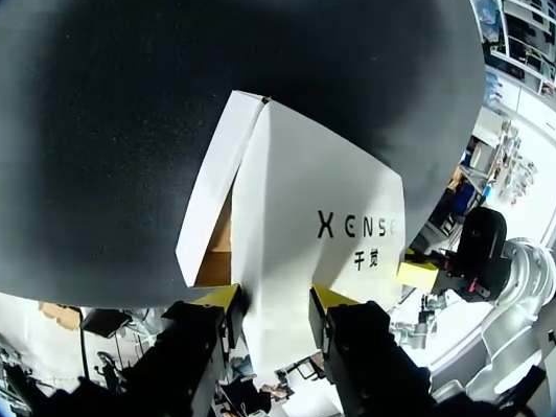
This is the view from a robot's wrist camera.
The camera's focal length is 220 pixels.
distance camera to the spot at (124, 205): 13.2 centimetres
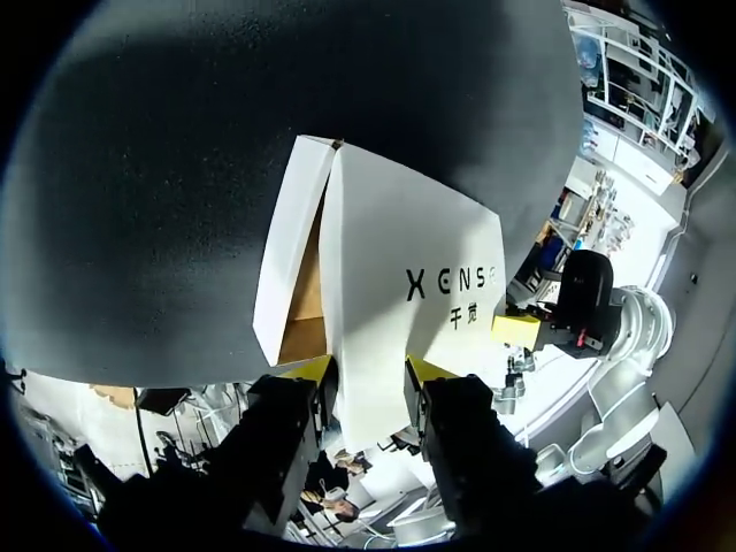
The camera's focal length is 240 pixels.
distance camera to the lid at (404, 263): 11.3 centimetres
